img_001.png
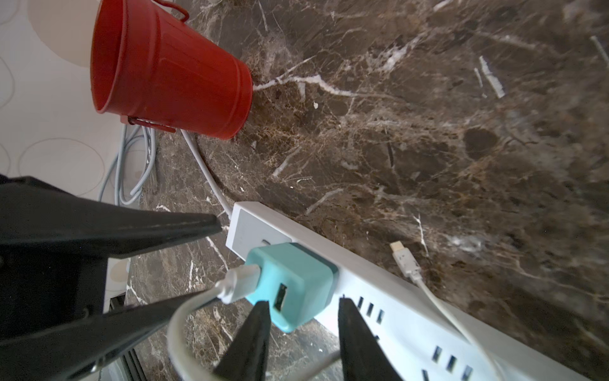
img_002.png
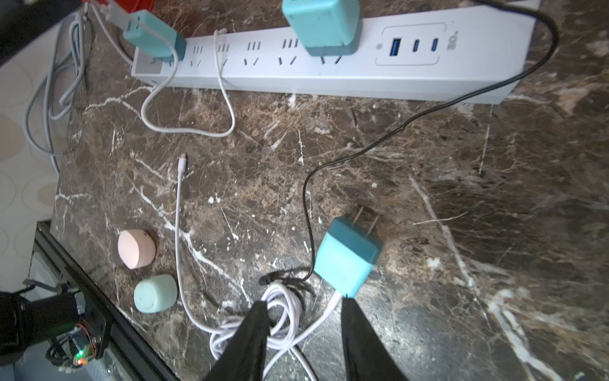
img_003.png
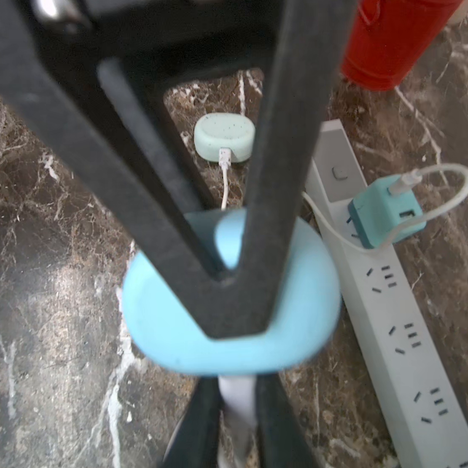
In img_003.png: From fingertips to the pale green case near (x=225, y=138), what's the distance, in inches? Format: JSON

{"estimate_in": 7.8}

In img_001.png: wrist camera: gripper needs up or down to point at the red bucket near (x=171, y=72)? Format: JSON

{"estimate": "up"}

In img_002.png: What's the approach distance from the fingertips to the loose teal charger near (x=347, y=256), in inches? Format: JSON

{"estimate_in": 2.3}

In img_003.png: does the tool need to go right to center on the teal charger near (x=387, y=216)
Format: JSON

{"estimate": true}

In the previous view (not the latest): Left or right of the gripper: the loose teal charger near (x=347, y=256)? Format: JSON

{"estimate": "right"}

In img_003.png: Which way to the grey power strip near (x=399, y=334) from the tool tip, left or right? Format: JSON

{"estimate": "right"}

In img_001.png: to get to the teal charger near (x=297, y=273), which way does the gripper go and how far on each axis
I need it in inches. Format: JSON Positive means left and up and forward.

{"left_in": 0.2, "up_in": 0.1, "forward_in": 0.7}

